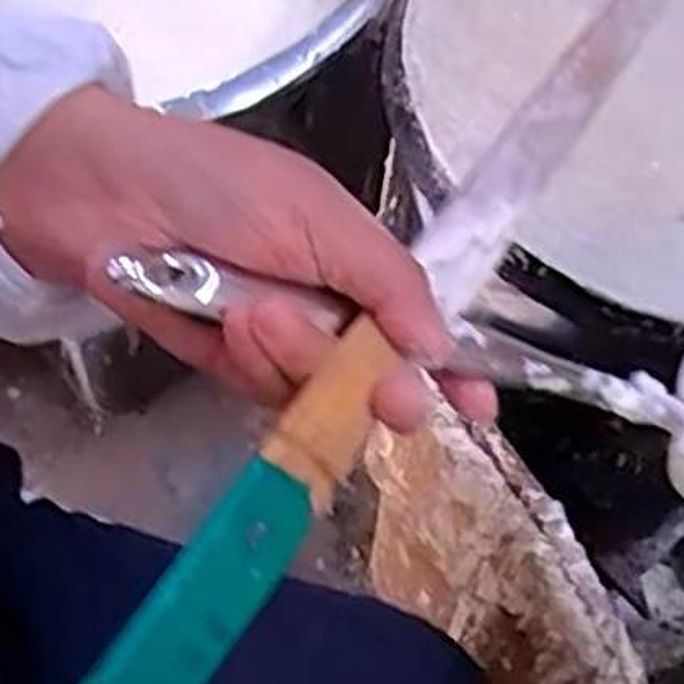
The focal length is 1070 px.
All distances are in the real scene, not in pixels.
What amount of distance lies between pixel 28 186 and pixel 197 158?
0.053 meters

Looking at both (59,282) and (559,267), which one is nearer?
(59,282)

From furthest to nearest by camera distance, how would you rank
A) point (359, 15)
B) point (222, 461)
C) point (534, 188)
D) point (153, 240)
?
point (222, 461) → point (359, 15) → point (534, 188) → point (153, 240)

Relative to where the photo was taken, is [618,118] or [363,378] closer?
[363,378]

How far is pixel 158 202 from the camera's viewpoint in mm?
315

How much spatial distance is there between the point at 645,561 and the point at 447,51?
0.554 metres

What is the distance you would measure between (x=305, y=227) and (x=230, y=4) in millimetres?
836

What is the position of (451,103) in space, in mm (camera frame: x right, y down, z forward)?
(67, -146, 669)

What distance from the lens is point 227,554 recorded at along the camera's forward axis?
28.7 centimetres

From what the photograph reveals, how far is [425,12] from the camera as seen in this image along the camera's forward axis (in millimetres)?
698

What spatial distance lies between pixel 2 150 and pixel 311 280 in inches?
4.07

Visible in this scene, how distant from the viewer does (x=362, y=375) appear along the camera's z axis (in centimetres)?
32.6

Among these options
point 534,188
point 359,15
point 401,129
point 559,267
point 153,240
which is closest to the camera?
point 153,240

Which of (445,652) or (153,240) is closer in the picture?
(153,240)

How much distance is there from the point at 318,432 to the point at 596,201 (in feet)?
1.204

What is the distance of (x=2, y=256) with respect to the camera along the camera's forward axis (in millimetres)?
340

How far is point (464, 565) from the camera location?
0.732 metres

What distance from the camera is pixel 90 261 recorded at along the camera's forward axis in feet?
1.055

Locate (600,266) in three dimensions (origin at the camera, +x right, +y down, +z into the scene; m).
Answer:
(0.142, -0.042, 0.609)

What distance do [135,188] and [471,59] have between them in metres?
0.414

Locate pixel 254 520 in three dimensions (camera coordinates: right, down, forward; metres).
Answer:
(-0.024, 0.049, 0.294)

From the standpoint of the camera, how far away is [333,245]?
32.2 cm

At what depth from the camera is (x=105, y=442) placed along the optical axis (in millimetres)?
1261
